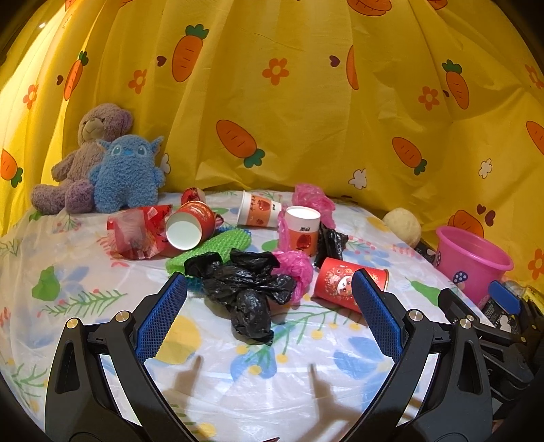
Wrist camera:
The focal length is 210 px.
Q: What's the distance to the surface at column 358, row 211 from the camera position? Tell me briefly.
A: Close to 54.3 centimetres.
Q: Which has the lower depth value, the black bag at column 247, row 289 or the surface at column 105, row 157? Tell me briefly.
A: The black bag at column 247, row 289, by the look of it.
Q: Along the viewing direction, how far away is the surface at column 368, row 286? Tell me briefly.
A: About 9.0 centimetres from the camera.
